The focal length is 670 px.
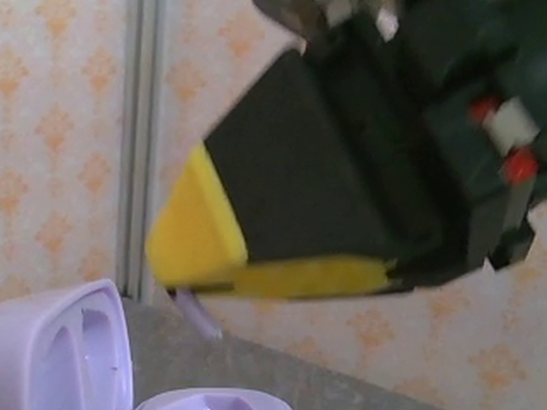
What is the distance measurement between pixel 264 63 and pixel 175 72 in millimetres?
122

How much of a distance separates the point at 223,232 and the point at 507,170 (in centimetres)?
6.7

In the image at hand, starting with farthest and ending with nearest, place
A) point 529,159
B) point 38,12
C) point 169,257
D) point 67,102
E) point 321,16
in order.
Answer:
point 67,102 → point 38,12 → point 321,16 → point 169,257 → point 529,159

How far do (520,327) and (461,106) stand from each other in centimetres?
62.5

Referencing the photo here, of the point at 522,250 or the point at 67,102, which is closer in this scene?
the point at 522,250

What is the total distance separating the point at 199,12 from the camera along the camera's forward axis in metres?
0.817

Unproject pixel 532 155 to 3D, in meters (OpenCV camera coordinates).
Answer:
(0.052, -0.009, 0.143)

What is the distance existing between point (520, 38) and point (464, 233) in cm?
4.6

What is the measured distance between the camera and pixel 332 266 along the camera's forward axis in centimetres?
17.2

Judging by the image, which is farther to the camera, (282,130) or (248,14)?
(248,14)

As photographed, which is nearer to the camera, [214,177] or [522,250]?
[214,177]

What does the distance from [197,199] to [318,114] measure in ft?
0.123

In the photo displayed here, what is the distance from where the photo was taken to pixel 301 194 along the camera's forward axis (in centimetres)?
16.7

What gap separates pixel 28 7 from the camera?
27.01 inches

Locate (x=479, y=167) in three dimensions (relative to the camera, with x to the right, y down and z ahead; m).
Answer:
(0.041, -0.007, 0.142)

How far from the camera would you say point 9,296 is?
2.402 ft

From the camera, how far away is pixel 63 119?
76.4 centimetres

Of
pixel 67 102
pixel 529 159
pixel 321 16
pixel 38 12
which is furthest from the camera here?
pixel 67 102

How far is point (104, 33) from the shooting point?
2.617 feet

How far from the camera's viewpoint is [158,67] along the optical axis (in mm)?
844

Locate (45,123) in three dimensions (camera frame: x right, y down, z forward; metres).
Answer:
(-0.255, -0.091, 0.737)

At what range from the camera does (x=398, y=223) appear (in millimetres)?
162

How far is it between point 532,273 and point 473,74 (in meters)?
0.602
